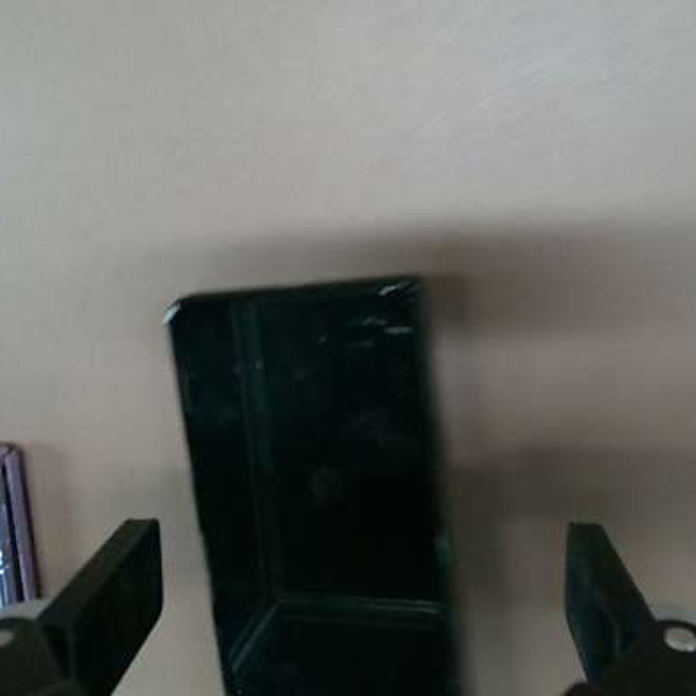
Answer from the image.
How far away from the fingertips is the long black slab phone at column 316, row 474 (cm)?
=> 2.6 cm.
